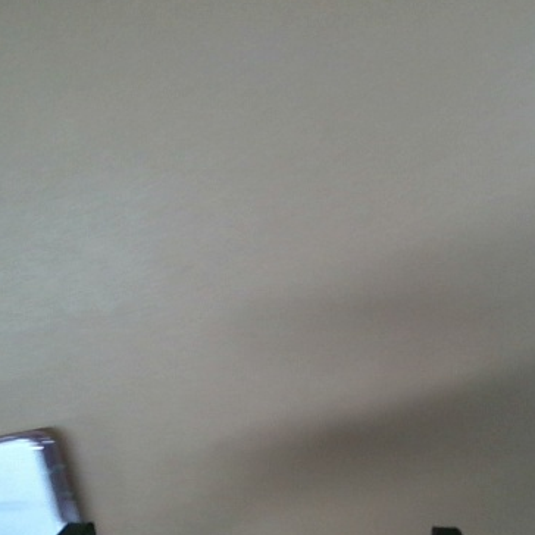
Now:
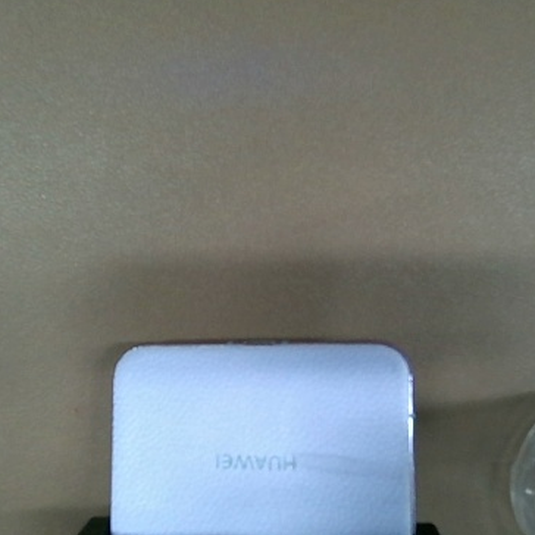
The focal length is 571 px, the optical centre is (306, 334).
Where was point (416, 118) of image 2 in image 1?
out of view
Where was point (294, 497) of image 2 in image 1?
out of view
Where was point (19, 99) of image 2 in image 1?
out of view
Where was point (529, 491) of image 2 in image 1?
out of view
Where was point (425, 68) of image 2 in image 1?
out of view
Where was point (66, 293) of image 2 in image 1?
out of view
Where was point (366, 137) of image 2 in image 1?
out of view
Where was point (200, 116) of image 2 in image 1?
out of view
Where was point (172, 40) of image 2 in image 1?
out of view
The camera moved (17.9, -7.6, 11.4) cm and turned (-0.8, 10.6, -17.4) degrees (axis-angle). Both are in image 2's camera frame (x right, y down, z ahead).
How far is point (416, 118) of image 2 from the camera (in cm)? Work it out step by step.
In image 1: out of view, so can't triangulate
Depth ≈ 16.0 cm
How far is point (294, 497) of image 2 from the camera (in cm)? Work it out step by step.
In image 1: out of view, so can't triangulate
Depth ≈ 13.5 cm
